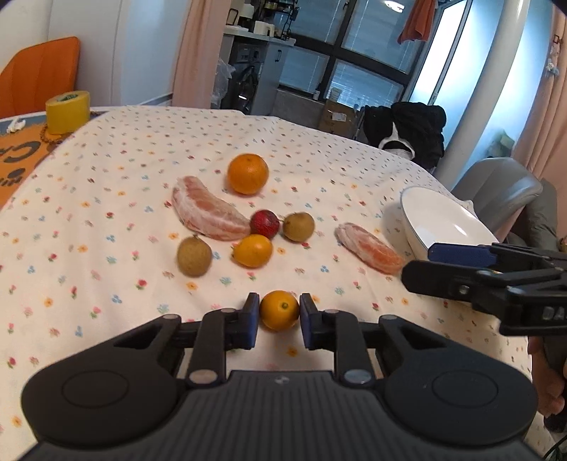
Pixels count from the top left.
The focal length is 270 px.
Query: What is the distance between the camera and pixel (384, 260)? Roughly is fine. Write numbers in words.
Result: twenty-three centimetres
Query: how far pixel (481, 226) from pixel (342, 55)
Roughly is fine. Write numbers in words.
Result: two hundred sixty-two centimetres
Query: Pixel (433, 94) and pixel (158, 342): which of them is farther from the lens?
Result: pixel (433, 94)
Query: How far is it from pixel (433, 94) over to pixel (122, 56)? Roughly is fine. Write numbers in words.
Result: one hundred ninety-four centimetres
